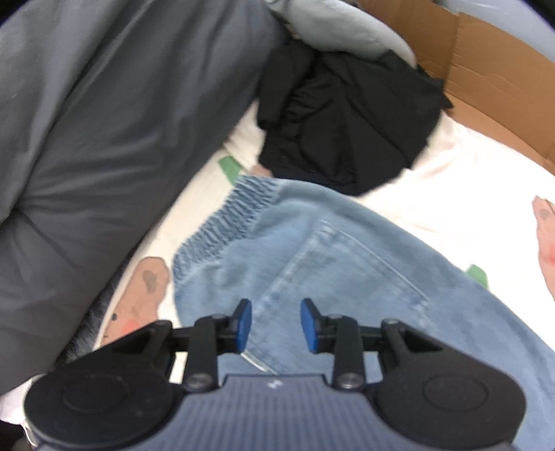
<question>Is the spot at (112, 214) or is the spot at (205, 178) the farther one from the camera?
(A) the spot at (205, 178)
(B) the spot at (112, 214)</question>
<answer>(A)</answer>
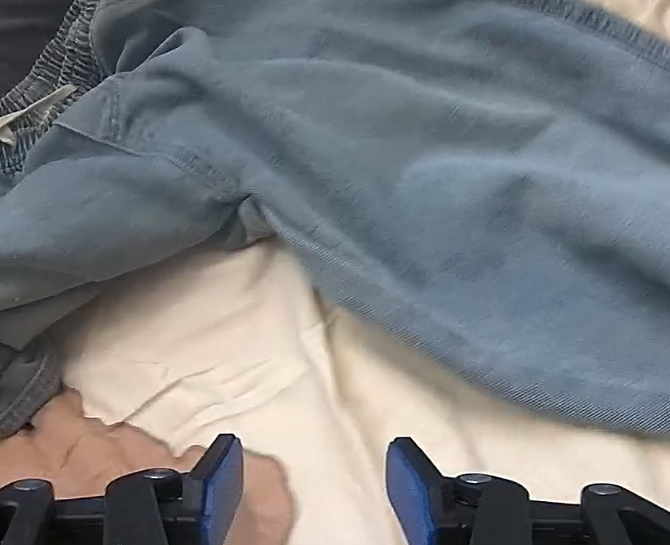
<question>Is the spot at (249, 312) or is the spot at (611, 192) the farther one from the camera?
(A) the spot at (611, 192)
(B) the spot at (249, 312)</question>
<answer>(B)</answer>
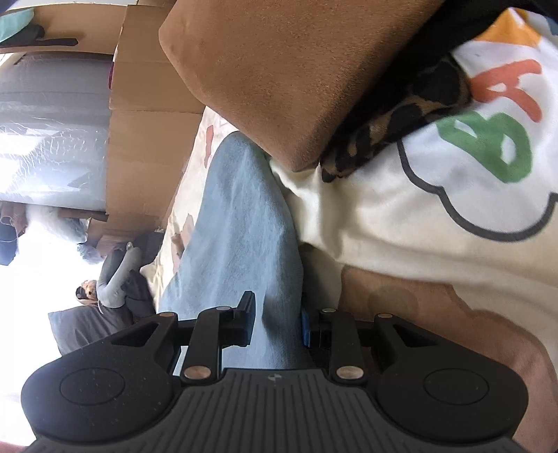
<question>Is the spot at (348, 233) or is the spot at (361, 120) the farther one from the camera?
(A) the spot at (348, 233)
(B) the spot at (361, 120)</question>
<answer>(A)</answer>
